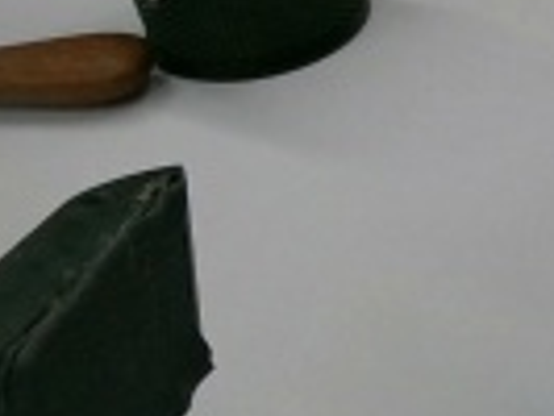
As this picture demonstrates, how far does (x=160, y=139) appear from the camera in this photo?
0.294m

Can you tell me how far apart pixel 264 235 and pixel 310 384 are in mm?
55

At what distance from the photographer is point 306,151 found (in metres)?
0.272

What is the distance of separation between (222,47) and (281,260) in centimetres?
9.5

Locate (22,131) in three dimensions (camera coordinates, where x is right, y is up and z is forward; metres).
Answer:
(-0.080, 0.026, 0.315)

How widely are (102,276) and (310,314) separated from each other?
5.60 inches

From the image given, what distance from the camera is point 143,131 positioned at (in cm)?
30.0

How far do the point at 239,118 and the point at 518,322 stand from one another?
12.5 centimetres

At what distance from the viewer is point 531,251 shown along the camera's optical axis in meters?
0.219

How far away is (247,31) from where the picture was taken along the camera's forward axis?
0.300m

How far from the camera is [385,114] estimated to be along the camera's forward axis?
27.9cm

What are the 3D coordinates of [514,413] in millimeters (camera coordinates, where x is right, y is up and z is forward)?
(50, -43, 185)

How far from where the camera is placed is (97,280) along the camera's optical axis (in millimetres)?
82

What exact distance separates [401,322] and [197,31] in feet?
0.445

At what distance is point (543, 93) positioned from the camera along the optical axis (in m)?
0.268

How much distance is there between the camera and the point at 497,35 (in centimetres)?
30.1

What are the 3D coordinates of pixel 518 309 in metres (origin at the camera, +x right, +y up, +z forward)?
(0.056, -0.024, 0.206)
